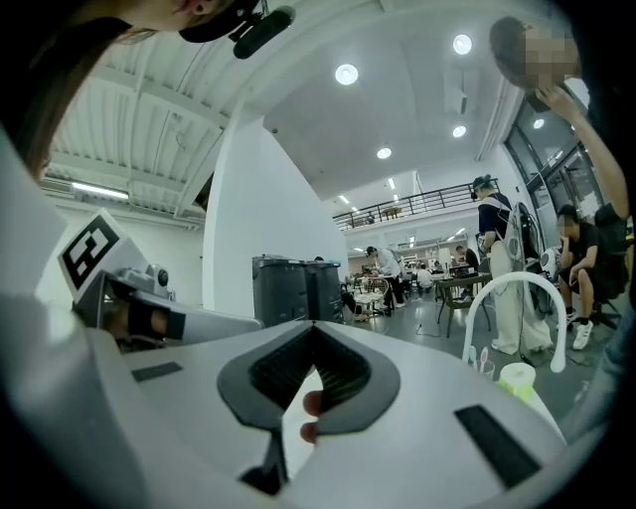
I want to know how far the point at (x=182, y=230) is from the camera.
3.134 m
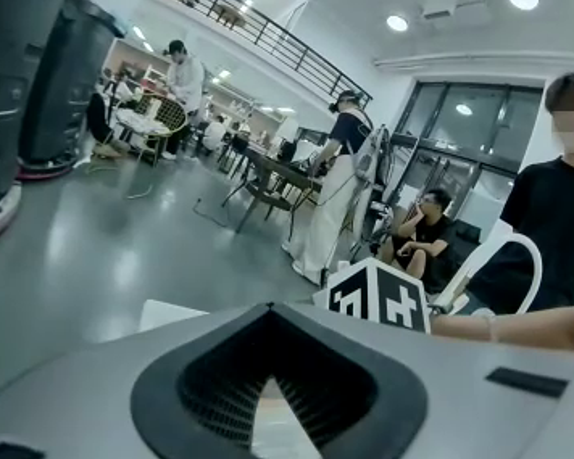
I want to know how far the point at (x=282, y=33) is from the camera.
4.618 m
